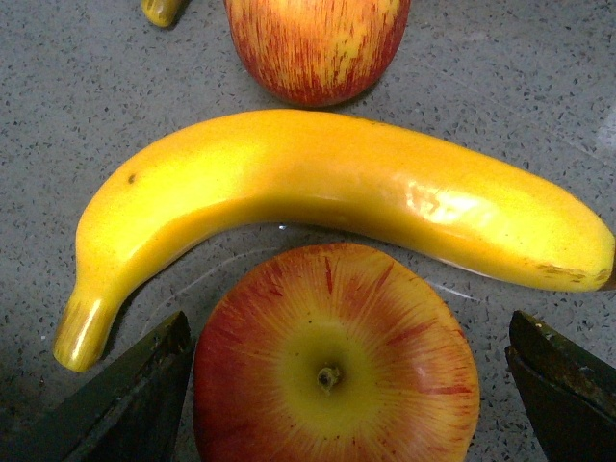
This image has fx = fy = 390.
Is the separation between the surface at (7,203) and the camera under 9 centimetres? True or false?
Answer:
false
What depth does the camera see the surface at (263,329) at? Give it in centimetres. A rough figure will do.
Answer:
8 centimetres
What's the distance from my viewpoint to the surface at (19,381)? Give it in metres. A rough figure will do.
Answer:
0.15 metres
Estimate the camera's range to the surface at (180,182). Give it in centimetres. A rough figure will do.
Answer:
13 centimetres
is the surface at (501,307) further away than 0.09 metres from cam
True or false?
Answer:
true
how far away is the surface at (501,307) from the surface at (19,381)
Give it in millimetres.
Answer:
189 millimetres
